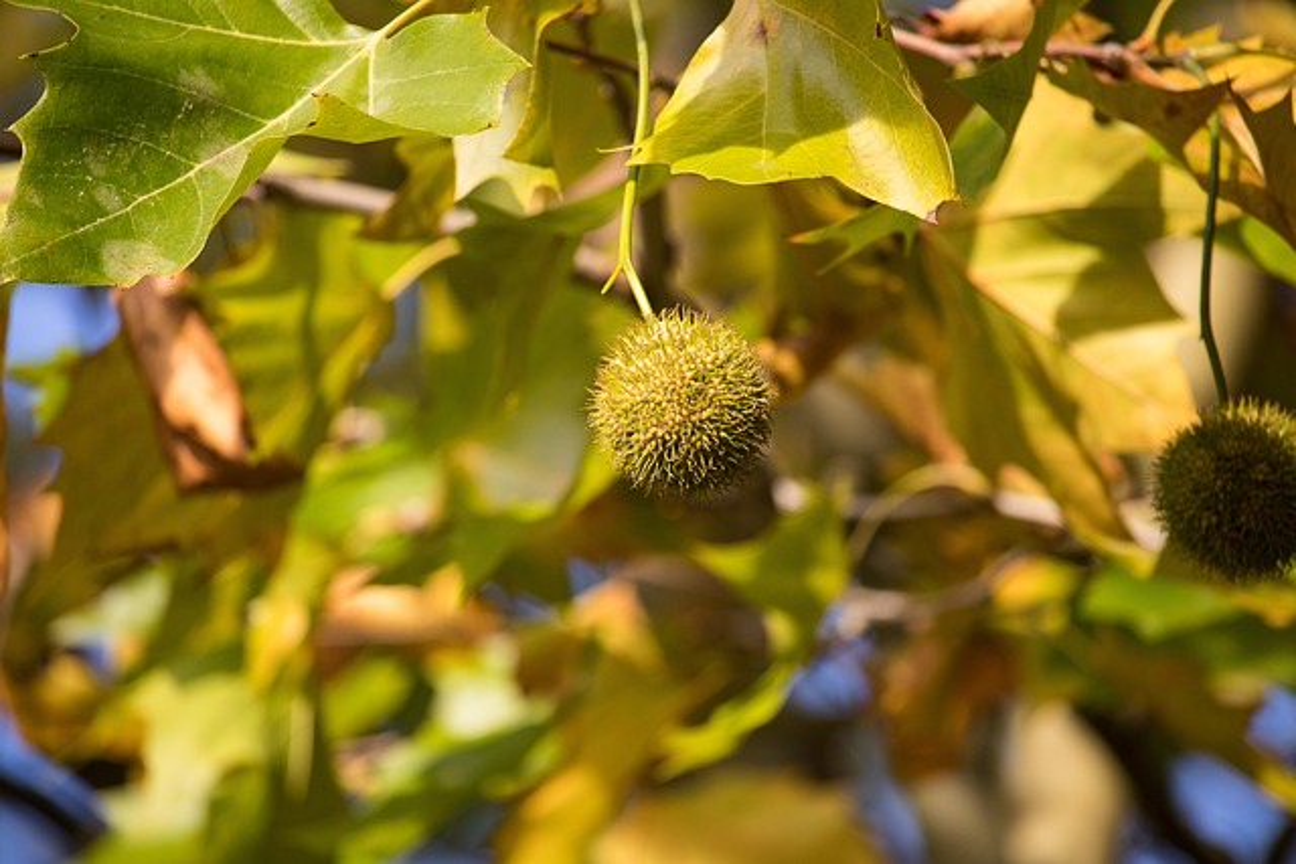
Euclidean distance the brown dried leaf at x=193, y=391 to the twig at x=1207, y=243 (inches) ... 7.6
less depth (the spiky seed ball at x=681, y=405 vs the brown dried leaf at x=193, y=391) ... spiky seed ball
distant one of the green leaf at x=1062, y=308, the twig at x=1207, y=243 ... green leaf
the spot at x=175, y=434 distance from lens (inches) ... 18.3
